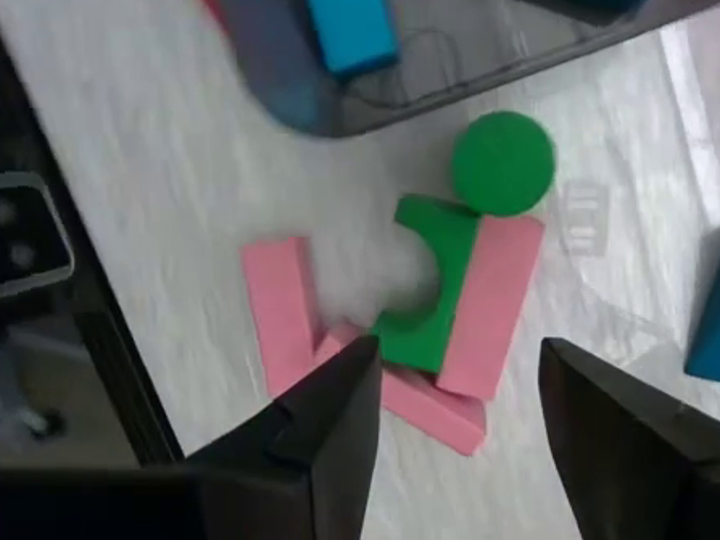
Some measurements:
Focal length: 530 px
Operator: Would the green ball be right of centre in a horizontally flipped copy of this image?
Robot: no
Operator: Suppose the arm on whichever side of the frame is closer handles the green ball. Is that the left-side arm?
Robot: no
